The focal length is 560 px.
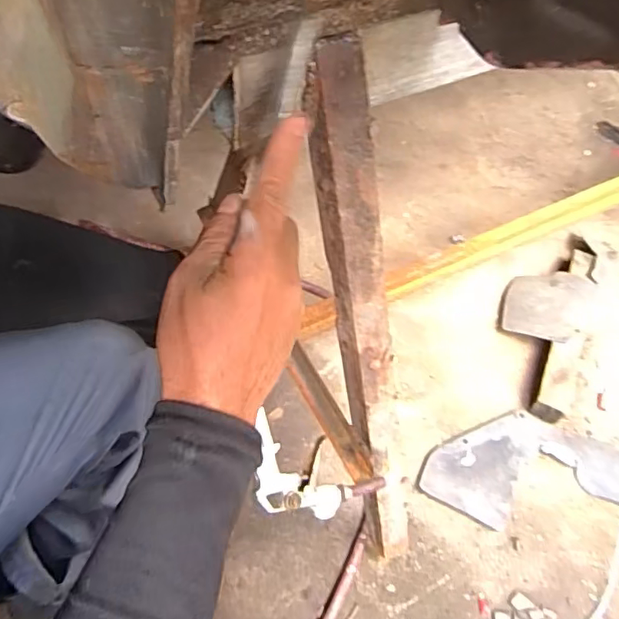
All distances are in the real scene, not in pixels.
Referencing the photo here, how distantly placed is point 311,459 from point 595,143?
103.5cm

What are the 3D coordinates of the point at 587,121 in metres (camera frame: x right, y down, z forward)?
(0.628, -0.424, 1.273)

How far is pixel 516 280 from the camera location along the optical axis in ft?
3.237

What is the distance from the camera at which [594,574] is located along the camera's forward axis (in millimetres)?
731

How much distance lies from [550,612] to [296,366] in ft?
1.451

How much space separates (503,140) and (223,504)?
1141 mm

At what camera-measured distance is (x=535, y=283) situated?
38.28 inches

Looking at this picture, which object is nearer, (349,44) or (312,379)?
(349,44)

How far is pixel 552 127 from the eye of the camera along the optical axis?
4.119ft

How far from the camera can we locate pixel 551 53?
37.3cm

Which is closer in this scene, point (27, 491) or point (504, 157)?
point (27, 491)

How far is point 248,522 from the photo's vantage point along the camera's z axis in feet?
2.448

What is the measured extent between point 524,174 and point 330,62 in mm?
886

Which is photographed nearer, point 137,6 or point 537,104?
point 137,6

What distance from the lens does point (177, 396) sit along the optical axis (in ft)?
0.930

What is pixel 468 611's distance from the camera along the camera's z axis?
69.9cm

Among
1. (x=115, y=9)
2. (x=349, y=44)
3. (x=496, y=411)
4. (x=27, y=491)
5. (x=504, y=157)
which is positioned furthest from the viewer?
(x=504, y=157)

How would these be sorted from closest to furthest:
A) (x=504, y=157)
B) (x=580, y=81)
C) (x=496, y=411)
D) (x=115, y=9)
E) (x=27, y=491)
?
(x=115, y=9) < (x=27, y=491) < (x=496, y=411) < (x=504, y=157) < (x=580, y=81)

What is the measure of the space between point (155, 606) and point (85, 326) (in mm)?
235

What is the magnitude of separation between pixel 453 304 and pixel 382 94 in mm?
564

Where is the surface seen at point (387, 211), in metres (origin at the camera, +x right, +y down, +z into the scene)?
(0.150, -0.188, 1.083)

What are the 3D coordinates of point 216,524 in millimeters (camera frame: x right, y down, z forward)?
(-45, 105, 275)

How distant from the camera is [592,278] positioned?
3.184ft
